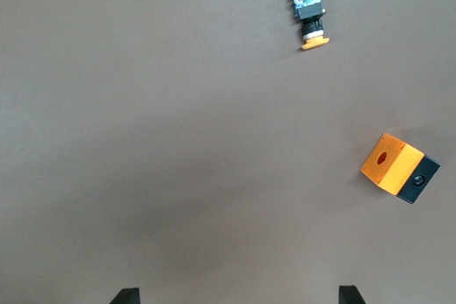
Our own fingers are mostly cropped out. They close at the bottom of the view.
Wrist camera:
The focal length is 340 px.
[request] what correction lines the end effector up with the block located at column 396, row 166? horizontal and vertical
Report lengths in millimetres. Use a full sentence.
[reply] In the plane perpendicular to the gripper's axis, the tool must move to align with the block located at column 396, row 166 by 202 mm right and 29 mm up.
[request] I need the approach-axis distance from the fingertips to the block located at column 396, row 166. Report lengths in millimetres. Use a full sentence.
[reply] Looking down the gripper's axis, the fingertips are behind the block located at column 396, row 166 by 312 mm.
